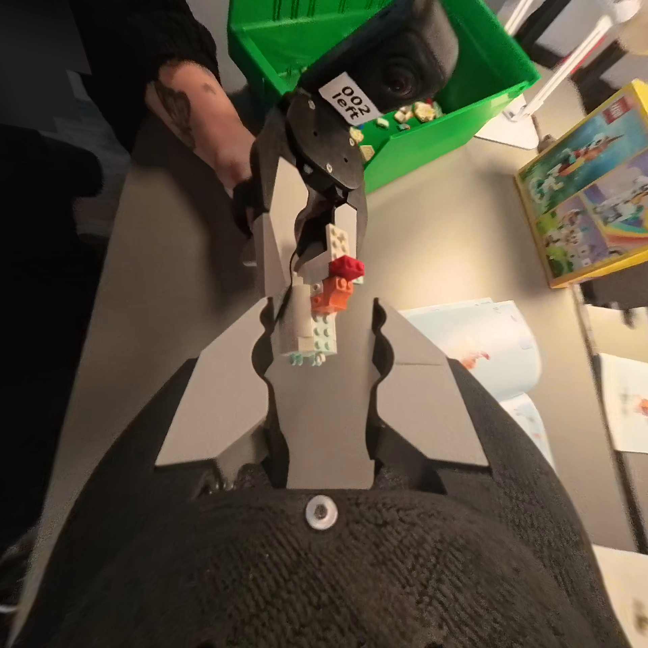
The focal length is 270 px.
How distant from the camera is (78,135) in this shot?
1.029m

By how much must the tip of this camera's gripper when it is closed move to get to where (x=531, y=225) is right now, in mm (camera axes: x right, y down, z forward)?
(312, -135, 255)

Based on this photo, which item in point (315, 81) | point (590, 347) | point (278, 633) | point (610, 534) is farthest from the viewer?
point (590, 347)

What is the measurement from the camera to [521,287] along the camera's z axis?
373 millimetres

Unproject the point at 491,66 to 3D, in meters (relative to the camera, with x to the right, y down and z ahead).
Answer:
(0.214, -0.328, 0.346)

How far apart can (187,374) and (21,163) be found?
247 mm

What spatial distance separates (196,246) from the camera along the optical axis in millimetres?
253

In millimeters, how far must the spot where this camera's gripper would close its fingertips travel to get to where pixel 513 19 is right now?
632

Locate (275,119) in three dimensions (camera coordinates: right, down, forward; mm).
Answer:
(-30, -126, 168)

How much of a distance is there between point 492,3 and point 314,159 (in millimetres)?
2805

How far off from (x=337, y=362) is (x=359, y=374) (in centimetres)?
2.6

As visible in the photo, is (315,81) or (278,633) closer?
(278,633)

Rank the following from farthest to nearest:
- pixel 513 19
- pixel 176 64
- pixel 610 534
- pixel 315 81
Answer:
pixel 513 19 > pixel 610 534 > pixel 176 64 > pixel 315 81

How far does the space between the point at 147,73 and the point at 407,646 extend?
1.127 feet

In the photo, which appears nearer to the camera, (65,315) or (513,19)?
(65,315)

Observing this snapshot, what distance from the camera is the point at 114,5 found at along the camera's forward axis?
0.203m

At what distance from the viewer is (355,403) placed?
26.1 centimetres

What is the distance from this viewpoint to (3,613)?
258 mm

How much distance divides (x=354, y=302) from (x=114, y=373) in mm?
217

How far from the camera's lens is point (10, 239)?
0.592 ft

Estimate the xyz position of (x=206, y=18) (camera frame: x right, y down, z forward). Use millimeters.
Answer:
(-140, -366, 326)

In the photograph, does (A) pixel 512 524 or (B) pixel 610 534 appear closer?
(A) pixel 512 524

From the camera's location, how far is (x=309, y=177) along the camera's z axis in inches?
7.56

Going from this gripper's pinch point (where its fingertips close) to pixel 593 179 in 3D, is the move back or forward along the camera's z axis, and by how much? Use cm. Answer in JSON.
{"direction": "forward", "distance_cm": 18.3}

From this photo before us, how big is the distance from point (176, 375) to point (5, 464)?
0.244 meters

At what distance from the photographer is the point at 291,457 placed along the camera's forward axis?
23.1cm

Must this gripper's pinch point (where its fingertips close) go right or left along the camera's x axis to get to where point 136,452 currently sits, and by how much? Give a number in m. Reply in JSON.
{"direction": "left", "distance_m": 0.044}
